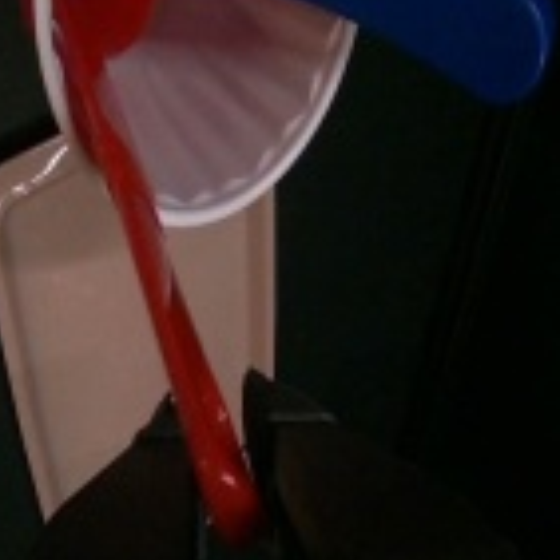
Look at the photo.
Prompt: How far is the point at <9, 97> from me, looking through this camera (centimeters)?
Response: About 25.0 cm

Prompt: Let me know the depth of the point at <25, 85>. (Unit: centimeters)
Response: About 25.2 cm

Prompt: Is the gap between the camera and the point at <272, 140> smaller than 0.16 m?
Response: Nope

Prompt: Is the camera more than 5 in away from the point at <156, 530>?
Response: Nope

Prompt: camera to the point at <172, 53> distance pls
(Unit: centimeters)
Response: About 22.3 cm

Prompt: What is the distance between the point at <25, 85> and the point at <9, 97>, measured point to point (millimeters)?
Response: About 8 mm

